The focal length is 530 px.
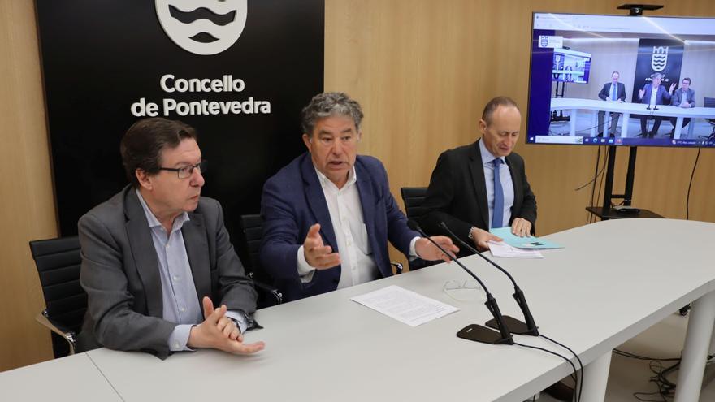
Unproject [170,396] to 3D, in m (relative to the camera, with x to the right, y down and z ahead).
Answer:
(-0.44, 0.46, 1.27)

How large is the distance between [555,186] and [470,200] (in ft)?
6.84

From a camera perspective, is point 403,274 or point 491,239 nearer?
point 403,274

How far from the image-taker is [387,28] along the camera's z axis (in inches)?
148

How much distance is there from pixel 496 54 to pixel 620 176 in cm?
171

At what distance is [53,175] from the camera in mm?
2539

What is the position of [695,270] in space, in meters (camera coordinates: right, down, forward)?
(1.46, 0.30, 2.30)

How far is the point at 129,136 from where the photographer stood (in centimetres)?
173

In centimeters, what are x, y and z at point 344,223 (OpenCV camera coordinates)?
(-6, 10, 235)

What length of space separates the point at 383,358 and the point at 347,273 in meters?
0.85

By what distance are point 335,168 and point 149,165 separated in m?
0.82

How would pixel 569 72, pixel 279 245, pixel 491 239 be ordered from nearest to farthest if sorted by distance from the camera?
pixel 279 245 → pixel 491 239 → pixel 569 72

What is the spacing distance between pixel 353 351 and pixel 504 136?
6.12 ft

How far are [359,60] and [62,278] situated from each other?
2314 millimetres

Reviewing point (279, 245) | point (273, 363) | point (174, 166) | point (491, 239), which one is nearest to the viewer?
point (273, 363)

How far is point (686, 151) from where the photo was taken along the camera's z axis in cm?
494

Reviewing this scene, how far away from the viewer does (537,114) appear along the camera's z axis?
13.1 feet

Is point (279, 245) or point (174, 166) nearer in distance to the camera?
point (174, 166)

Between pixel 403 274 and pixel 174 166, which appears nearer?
pixel 174 166

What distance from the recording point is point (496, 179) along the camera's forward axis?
3111 millimetres

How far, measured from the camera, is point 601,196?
193 inches

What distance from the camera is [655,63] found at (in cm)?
392

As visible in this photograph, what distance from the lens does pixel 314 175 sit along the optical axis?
233 centimetres
